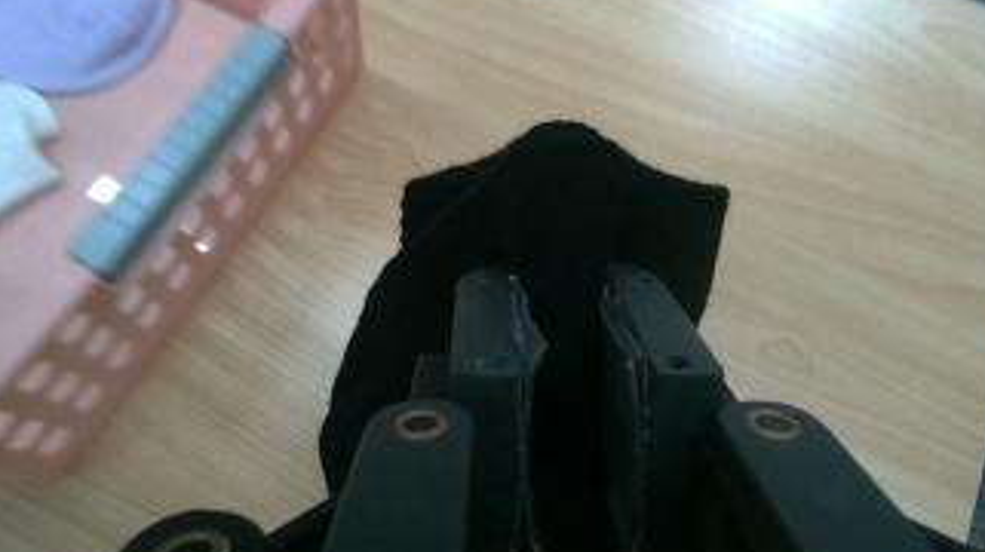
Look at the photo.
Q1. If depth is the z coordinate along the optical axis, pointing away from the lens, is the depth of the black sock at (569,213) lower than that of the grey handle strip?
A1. Yes

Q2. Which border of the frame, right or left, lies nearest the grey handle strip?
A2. Left

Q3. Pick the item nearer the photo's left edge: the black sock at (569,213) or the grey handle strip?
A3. The grey handle strip

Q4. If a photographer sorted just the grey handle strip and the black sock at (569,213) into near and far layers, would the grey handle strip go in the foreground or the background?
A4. The background

